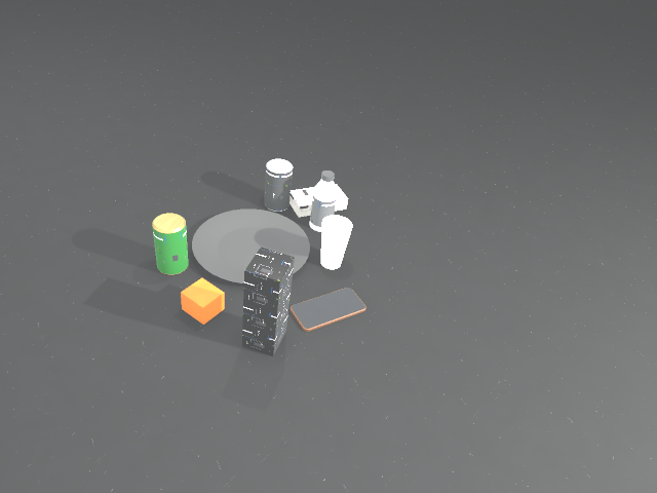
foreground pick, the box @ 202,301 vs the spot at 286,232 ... box @ 202,301
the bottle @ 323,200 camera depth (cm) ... 123.6
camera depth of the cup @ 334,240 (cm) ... 112.9
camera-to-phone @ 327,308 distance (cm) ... 108.6
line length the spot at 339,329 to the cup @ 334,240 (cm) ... 19.4
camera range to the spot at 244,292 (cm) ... 89.9
